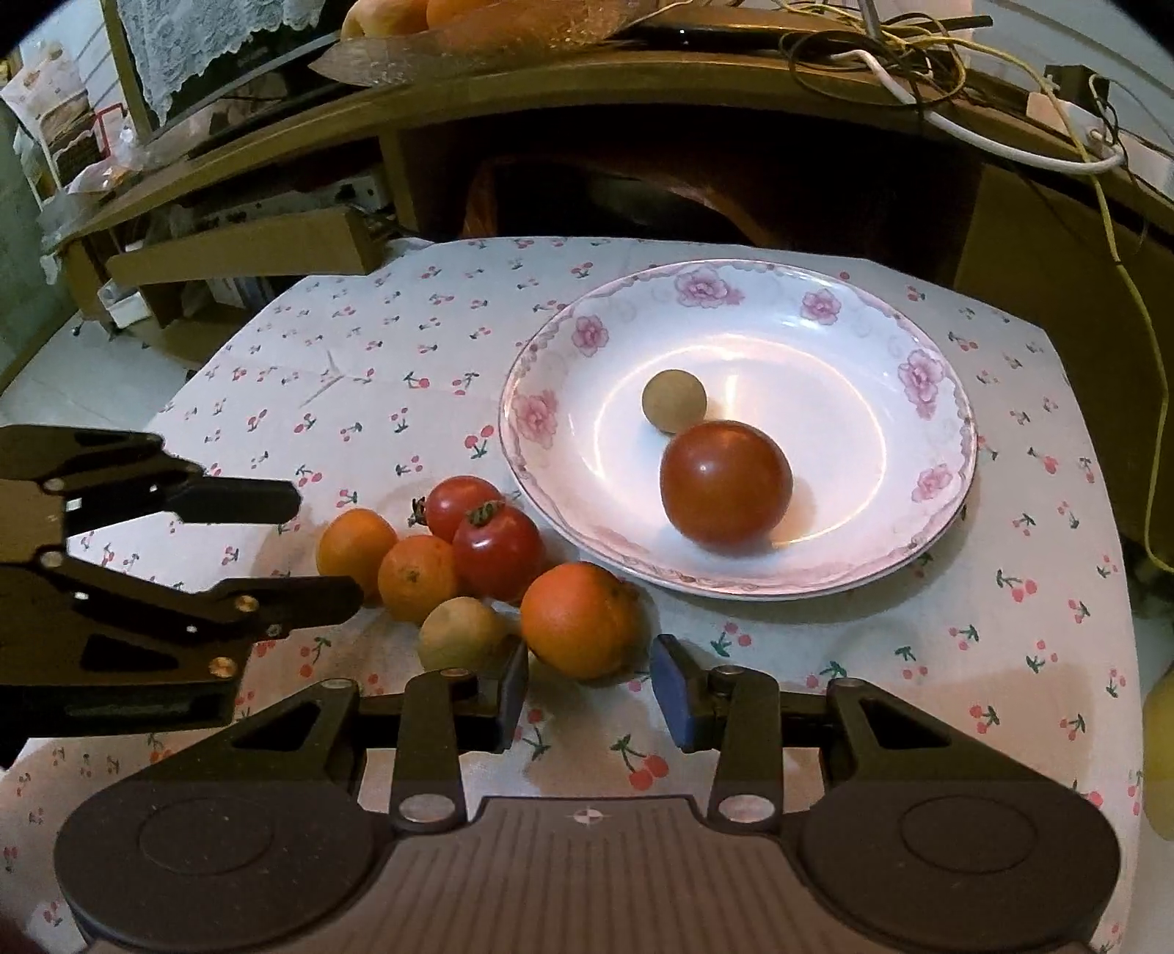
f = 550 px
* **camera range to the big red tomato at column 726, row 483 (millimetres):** 161
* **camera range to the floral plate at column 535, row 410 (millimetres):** 212
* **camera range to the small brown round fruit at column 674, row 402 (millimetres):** 203
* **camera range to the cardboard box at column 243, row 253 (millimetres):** 409
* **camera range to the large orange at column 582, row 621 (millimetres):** 150
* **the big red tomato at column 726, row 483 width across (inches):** 1.7
